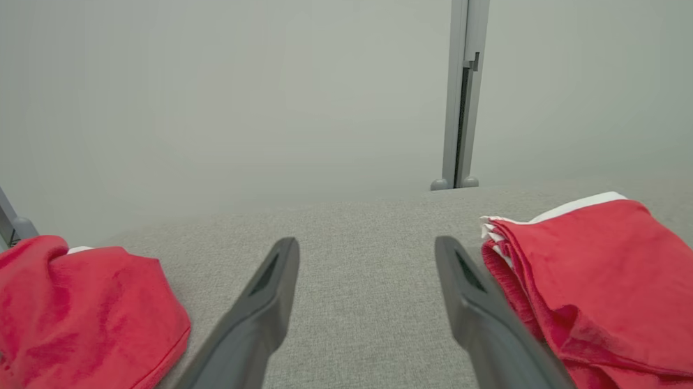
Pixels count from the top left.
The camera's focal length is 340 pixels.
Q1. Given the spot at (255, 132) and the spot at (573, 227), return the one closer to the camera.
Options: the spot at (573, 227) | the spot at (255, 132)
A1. the spot at (573, 227)

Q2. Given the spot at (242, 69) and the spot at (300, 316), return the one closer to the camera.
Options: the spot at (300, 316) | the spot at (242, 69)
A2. the spot at (300, 316)

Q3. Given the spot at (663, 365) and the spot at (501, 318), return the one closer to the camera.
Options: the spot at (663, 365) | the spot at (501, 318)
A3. the spot at (501, 318)

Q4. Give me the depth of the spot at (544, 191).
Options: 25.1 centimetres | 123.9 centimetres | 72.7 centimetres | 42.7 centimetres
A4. 42.7 centimetres

